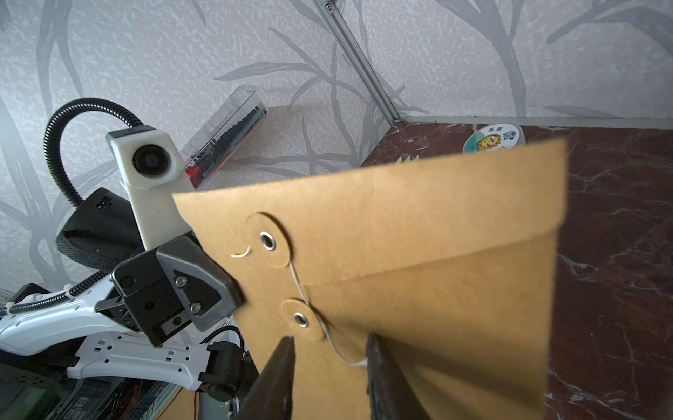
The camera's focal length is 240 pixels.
point (151, 280) distance from viewpoint (millimeters)	165
nearer to lens (point (139, 218) / point (57, 327))	point (139, 218)
distance from camera to point (576, 359) (millimeters)	264
farther of point (571, 142) and point (334, 51)	point (334, 51)
range to point (607, 392) (millimeters)	240
point (607, 392) / point (139, 218) distance (millimeters)	458
